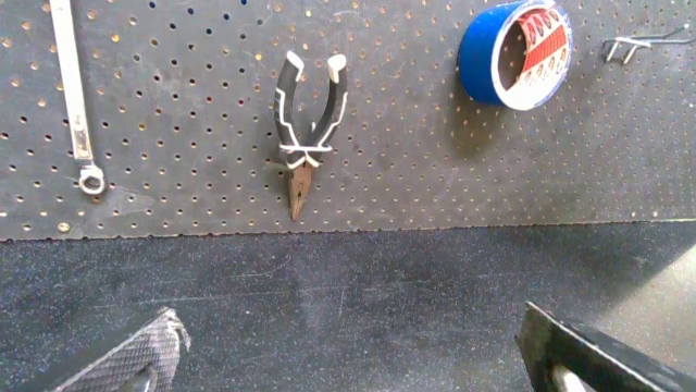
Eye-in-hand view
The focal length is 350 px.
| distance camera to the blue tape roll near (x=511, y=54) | 352 millimeters. |
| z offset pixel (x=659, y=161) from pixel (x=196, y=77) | 223 millimeters. |
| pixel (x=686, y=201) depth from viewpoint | 571 millimeters. |
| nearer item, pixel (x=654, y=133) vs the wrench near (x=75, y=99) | The wrench near (x=75, y=99). |
